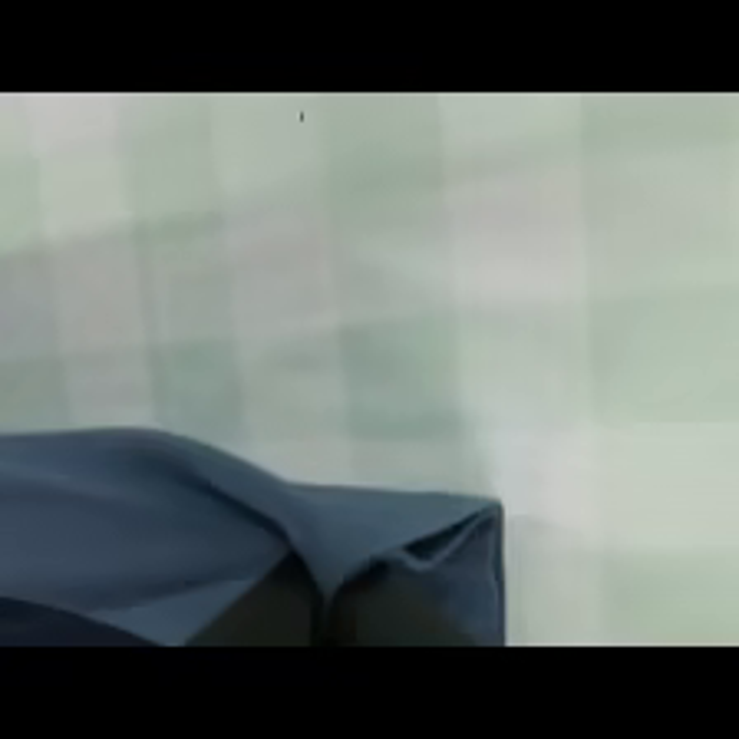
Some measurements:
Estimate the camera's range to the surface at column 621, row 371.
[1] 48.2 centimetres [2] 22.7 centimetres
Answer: 2
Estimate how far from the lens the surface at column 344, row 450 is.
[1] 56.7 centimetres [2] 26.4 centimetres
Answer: 2
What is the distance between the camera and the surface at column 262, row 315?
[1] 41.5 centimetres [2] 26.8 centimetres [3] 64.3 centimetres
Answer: 2
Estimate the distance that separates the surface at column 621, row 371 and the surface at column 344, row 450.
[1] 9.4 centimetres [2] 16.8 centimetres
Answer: 1
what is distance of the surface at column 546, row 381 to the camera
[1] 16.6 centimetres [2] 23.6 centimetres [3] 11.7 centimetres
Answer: 2
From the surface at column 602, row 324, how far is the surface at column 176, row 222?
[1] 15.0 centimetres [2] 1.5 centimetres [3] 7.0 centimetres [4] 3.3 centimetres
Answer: 1
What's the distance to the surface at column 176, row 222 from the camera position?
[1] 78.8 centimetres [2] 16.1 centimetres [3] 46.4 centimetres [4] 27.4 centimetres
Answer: 4
